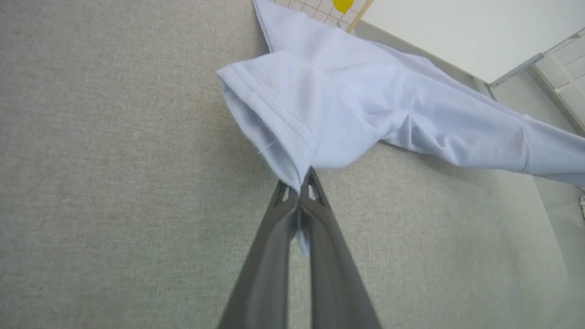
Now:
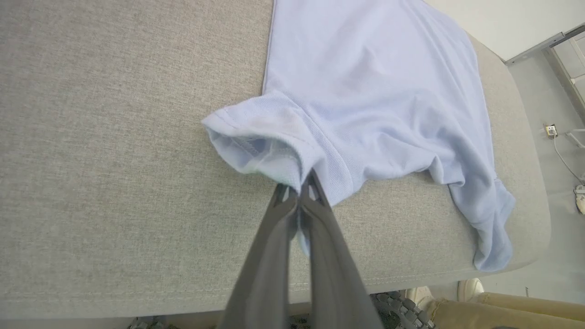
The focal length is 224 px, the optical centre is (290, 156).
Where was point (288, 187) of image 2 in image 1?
on the gripper
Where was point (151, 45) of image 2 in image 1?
[77, 225]
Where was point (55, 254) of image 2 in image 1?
out of view
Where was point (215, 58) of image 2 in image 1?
[161, 219]
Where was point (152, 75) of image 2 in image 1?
[79, 265]
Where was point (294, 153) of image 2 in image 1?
moved
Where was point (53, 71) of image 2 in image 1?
out of view
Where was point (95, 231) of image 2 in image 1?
out of view
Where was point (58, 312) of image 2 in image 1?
out of view
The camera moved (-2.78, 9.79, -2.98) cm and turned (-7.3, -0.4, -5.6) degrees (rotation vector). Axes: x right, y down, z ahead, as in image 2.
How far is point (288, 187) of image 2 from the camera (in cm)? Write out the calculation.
In image 1: it moves with the camera, so can't triangulate
Depth by eye ≈ 9.2 cm
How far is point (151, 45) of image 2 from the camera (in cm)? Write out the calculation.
In image 1: (77, 225)
Lens distortion: too large to triangulate
Depth by eye ≈ 16.9 cm
